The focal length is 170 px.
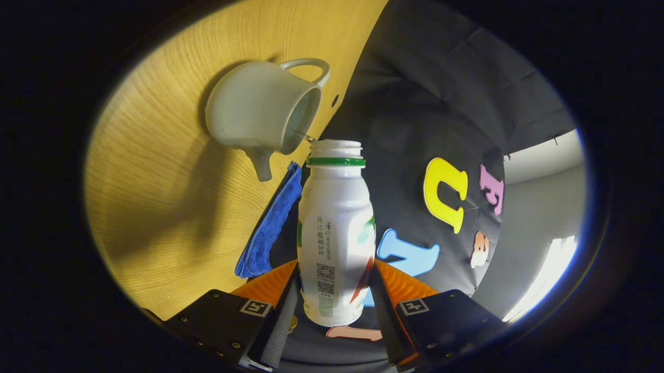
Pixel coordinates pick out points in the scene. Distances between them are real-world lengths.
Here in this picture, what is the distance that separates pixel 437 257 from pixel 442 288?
209mm

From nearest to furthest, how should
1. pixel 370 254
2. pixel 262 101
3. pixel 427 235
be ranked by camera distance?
pixel 262 101 → pixel 370 254 → pixel 427 235

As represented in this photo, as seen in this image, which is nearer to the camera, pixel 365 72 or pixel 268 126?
pixel 268 126

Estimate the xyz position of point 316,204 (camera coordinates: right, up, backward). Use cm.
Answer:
(-0.9, -1.1, -9.5)

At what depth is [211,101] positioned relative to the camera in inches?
3.03

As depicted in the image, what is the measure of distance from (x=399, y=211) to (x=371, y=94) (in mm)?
584

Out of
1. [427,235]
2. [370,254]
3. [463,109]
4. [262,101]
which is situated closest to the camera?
[262,101]

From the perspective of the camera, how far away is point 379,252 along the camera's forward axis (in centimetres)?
49.5

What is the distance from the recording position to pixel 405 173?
611 millimetres

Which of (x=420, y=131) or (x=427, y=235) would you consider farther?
(x=420, y=131)

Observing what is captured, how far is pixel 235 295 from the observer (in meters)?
0.064

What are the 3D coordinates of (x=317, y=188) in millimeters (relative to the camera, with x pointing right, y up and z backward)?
(-9, -2, -98)

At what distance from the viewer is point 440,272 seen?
0.513m

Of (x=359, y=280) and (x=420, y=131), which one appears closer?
(x=359, y=280)

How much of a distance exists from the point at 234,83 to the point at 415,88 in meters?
0.896

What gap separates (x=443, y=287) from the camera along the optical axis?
1.631ft

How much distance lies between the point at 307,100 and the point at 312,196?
8.9 centimetres

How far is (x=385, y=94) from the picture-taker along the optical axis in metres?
0.641

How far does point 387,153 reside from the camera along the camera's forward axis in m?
0.627

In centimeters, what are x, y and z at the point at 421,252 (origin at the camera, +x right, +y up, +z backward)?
(33.2, -27.9, -51.6)

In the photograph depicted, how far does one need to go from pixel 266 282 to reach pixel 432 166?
754 mm

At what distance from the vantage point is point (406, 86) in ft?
2.098

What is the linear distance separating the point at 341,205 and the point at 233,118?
0.093 meters
